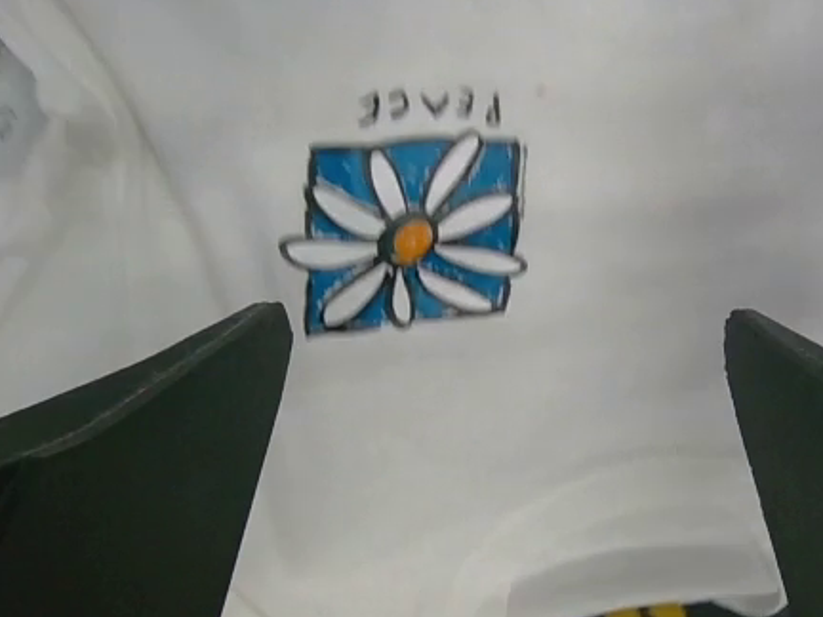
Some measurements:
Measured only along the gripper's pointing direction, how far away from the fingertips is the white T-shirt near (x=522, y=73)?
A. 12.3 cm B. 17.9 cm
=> A
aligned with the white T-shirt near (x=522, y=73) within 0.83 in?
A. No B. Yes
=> A
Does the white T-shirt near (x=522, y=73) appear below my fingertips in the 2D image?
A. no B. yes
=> A
